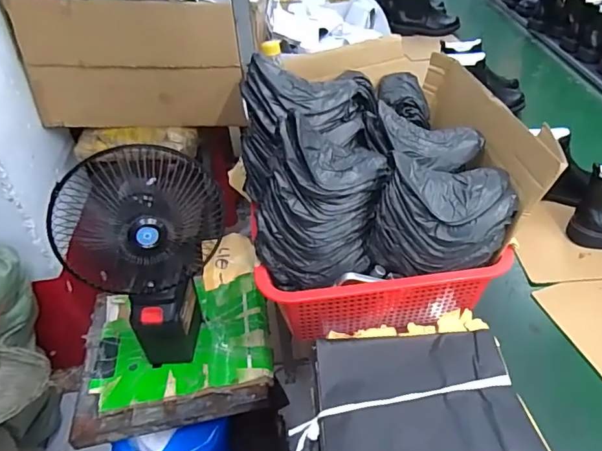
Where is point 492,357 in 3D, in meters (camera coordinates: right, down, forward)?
(0.257, 0.177, 0.615)

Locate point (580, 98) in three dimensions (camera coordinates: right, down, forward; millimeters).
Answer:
(926, -421, 1482)

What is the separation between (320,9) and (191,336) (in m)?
1.251

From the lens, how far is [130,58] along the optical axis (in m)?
1.341

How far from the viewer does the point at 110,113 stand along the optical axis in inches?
56.46

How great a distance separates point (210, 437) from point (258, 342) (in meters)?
0.182

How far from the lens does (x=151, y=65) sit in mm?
1352

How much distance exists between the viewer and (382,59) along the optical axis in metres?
0.918

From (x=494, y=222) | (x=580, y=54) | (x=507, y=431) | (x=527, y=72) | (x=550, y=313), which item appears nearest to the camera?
(x=507, y=431)

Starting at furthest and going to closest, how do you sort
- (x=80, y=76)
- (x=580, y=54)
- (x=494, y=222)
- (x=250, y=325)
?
(x=580, y=54) → (x=80, y=76) → (x=250, y=325) → (x=494, y=222)

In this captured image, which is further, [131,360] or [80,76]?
[80,76]

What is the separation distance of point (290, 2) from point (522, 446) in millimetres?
1601

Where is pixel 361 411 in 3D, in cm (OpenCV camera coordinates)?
(7.5, 22.4, 57.7)

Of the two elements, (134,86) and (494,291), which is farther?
(134,86)

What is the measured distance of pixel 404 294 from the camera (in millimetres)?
678

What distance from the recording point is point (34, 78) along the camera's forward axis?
4.416ft

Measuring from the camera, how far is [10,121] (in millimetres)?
1277

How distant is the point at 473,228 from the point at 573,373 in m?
0.309

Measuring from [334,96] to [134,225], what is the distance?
12.82 inches

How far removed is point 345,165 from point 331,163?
0.022 metres

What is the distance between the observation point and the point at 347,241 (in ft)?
2.210

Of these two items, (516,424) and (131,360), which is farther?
(131,360)

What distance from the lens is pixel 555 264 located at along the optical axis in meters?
0.867
